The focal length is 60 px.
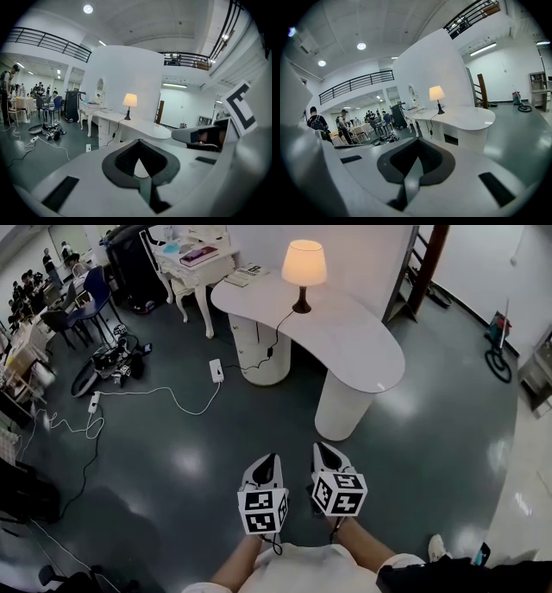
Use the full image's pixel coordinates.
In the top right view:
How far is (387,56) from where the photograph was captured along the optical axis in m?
3.92

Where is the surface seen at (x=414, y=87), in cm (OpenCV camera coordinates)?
(-10.5, -63.6, 199.0)

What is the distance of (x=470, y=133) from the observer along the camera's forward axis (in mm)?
393

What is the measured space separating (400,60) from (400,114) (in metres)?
2.35

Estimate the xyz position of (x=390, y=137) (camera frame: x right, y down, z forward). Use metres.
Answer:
(-0.946, 1.070, 2.028)

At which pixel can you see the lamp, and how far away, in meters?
(437,94), 0.747 meters

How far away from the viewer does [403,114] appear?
2.67 metres

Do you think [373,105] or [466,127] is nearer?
[466,127]

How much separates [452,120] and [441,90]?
388 mm

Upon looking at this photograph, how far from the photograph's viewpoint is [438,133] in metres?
0.99

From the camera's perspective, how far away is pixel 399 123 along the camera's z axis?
2683mm

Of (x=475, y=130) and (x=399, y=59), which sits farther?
(x=399, y=59)

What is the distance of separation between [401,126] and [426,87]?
6.542 feet

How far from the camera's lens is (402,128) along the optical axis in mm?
2669

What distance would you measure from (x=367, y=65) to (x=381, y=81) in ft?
5.72

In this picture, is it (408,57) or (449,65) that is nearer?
(449,65)

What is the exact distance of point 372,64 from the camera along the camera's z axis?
370.5 cm

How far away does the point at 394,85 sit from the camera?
13.816 feet
